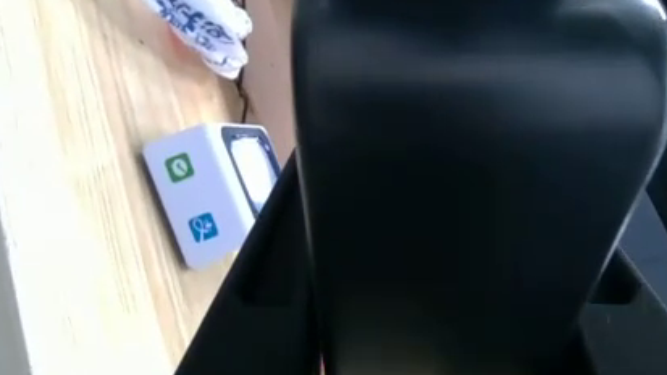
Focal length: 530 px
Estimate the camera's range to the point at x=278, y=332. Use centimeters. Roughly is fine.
Around 8 cm
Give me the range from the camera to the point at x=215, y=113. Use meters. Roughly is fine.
Around 0.61 m
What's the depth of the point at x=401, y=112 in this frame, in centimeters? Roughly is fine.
Around 5 cm
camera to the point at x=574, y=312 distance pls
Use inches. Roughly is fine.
Around 3 in
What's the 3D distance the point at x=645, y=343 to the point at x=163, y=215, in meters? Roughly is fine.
Around 0.37 m
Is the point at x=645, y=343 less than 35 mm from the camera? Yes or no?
No
